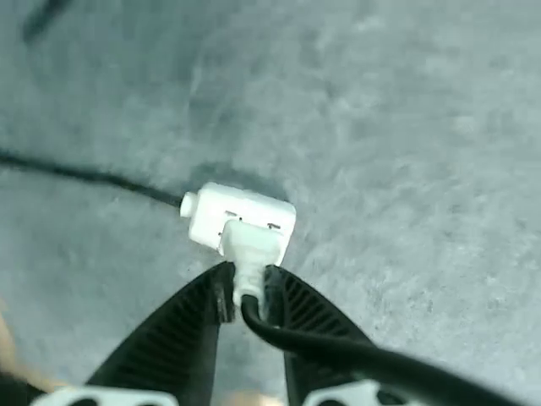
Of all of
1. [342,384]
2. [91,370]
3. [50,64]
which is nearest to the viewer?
[342,384]

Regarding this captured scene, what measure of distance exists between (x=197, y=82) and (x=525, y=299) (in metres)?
0.216

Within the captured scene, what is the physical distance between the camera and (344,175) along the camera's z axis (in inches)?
7.85

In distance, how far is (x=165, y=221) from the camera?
0.204 meters

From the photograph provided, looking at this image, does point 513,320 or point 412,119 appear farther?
point 513,320

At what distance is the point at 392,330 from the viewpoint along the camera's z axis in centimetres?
22.3

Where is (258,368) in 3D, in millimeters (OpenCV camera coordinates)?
(-12, 99, 228)

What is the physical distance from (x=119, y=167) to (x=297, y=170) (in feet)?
0.300

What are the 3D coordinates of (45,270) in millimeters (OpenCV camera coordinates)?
(-128, 37, 210)

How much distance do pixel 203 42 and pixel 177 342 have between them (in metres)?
0.144

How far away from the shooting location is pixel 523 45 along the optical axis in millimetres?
185

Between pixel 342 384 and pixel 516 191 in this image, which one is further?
pixel 516 191

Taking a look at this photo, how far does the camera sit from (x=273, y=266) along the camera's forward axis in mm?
128

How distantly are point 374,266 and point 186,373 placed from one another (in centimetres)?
14.8

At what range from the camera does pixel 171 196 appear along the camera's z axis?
0.201 meters

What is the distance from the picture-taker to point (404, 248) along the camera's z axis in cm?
21.0

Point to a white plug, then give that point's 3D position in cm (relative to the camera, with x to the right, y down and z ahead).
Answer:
[250, 245], at (-1.1, 1.6, 14.4)

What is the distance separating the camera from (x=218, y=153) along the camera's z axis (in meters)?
0.196
